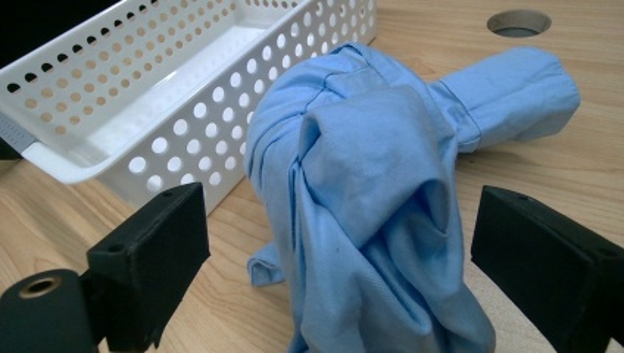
Out of pixel [121, 293] and pixel [33, 91], which one is the farther away?
Answer:
Pixel [33, 91].
Tell which is farther away: pixel [24, 239] or the cloth at [368, 199].
Answer:
Pixel [24, 239].
I need to know which of pixel [476, 172] and pixel [517, 269] is farther from the camera.
Answer:
Pixel [476, 172].
Say the depth of pixel [253, 218]. I need it in cm.
Answer:
About 21.1 centimeters.
Please give distance of the cloth at [368, 199] from pixel [476, 172]. I need it in cm.
Answer:
About 16.0 centimeters.
What is the depth value of pixel [601, 136]? I need it in cm.
Answer:
About 19.6 centimeters.
